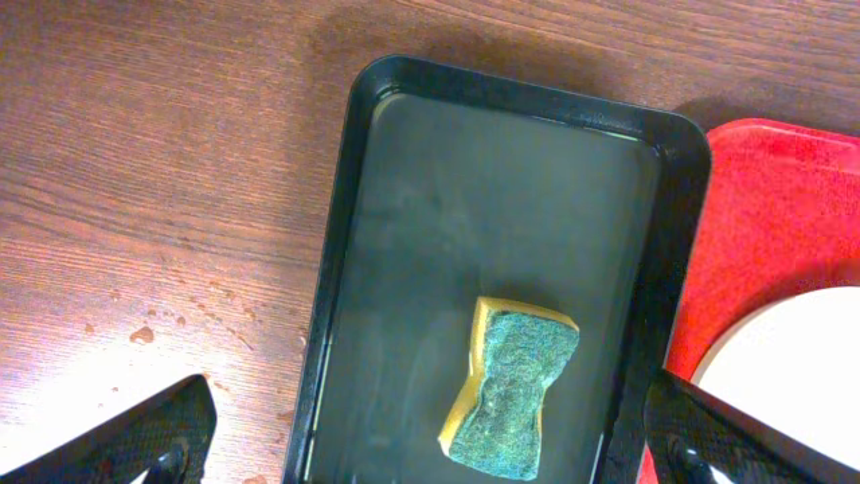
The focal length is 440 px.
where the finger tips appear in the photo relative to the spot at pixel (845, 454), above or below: Above.
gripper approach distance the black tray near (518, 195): 6.9 in.
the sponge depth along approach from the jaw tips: 4.9 in.
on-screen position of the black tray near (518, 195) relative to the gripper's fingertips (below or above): Above.
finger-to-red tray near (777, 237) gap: 11.0 in.
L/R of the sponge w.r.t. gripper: Right.
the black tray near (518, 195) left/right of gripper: Right.
